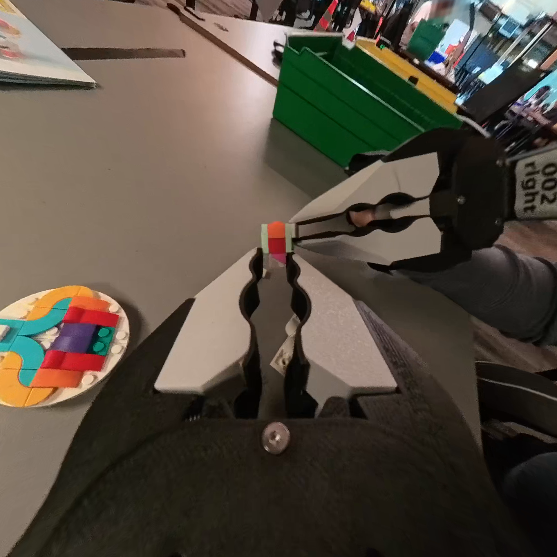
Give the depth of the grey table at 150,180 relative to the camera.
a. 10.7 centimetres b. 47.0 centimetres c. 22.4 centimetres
c
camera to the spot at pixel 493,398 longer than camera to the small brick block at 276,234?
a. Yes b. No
a
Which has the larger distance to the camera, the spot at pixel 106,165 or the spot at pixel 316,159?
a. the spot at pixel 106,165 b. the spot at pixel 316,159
b
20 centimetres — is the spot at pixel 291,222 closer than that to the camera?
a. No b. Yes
b
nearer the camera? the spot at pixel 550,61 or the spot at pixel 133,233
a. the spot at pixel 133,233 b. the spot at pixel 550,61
a
